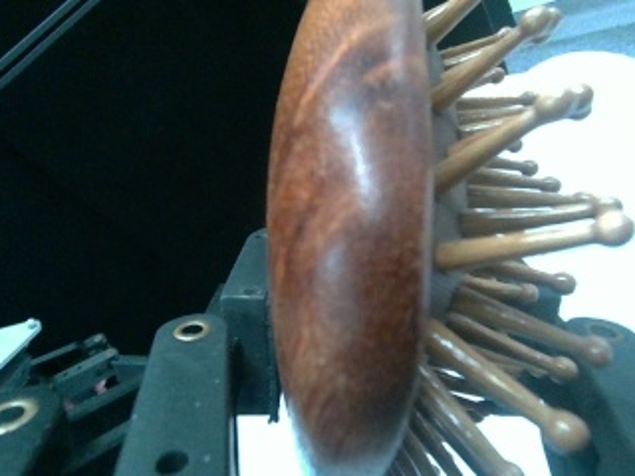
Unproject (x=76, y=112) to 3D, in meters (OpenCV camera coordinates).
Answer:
(-0.562, -0.294, 1.016)

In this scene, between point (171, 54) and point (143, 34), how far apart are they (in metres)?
0.075

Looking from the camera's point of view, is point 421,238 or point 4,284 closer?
point 421,238

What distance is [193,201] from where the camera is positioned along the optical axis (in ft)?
3.997

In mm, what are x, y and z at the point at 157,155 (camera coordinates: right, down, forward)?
(-417, -216, 1139)

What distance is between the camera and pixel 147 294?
1212 millimetres

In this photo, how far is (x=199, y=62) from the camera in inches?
44.82

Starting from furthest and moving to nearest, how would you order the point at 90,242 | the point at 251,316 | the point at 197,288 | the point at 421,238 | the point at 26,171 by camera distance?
the point at 197,288 > the point at 90,242 > the point at 26,171 > the point at 251,316 > the point at 421,238

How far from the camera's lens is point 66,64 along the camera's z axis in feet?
3.213

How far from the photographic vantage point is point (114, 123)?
1.067 m

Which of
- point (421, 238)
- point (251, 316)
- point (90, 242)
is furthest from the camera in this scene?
point (90, 242)

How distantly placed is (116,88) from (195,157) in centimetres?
25.2

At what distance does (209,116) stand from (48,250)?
52.6cm

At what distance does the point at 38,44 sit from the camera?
942 mm

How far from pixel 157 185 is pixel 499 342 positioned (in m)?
1.191

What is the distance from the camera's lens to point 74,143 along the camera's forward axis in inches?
40.63

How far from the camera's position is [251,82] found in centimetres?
122.2

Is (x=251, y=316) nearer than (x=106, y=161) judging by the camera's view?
Yes

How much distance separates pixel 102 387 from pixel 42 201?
87.0cm

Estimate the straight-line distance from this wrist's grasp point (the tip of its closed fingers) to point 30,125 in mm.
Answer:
1113

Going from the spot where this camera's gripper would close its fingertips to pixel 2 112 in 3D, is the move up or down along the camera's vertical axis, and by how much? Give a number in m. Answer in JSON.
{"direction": "up", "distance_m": 0.278}

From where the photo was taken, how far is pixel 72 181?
1051 mm

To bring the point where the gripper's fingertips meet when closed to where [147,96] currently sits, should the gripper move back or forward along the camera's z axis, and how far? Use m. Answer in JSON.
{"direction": "forward", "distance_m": 0.978}

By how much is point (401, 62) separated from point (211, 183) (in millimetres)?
1225

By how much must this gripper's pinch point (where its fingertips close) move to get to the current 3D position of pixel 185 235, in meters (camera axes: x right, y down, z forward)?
(-0.384, -0.015, 1.118)

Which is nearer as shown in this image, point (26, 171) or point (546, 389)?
point (546, 389)

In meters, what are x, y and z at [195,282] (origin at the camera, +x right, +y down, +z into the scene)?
(-0.357, 0.131, 1.277)
